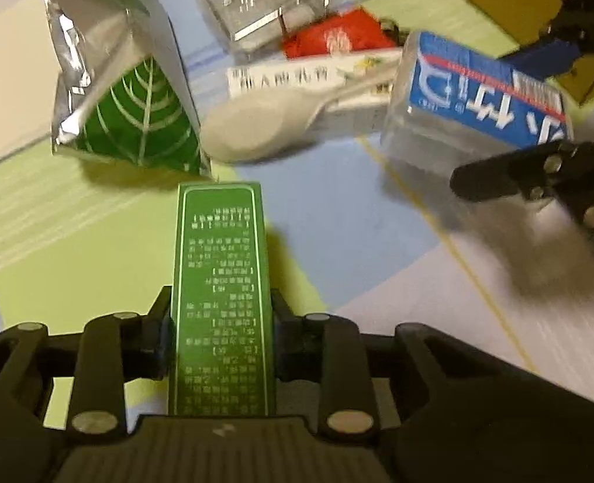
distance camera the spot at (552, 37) 15.5 centimeters
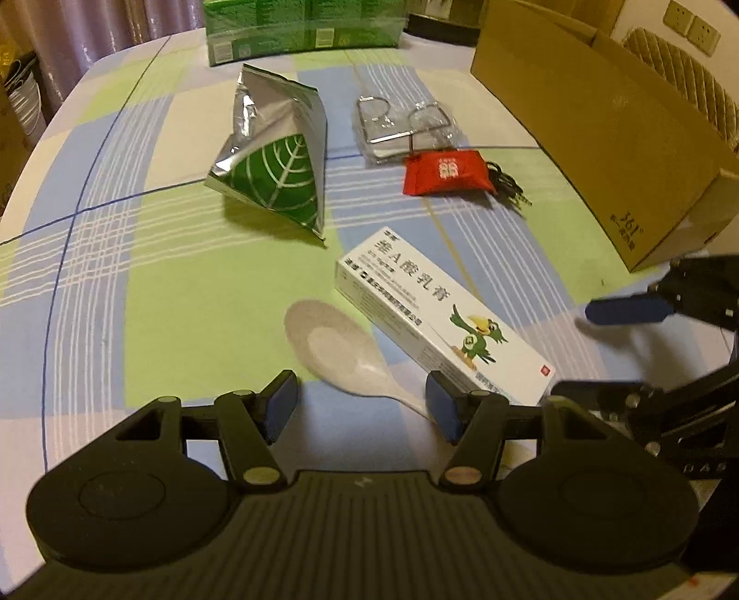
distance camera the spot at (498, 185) 24.3 centimeters
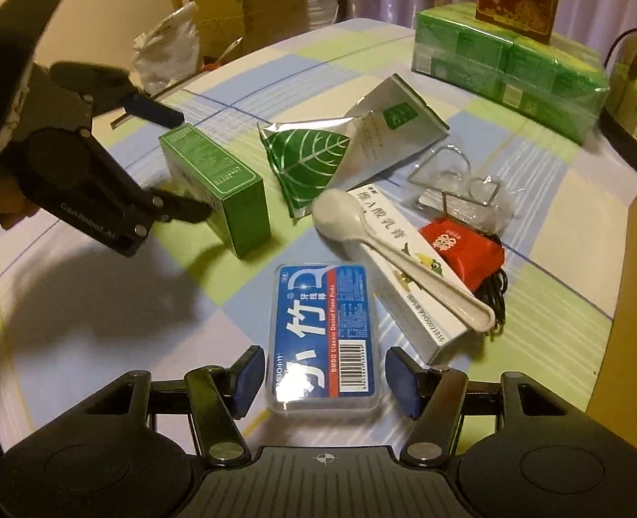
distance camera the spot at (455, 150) 30.0 centimeters
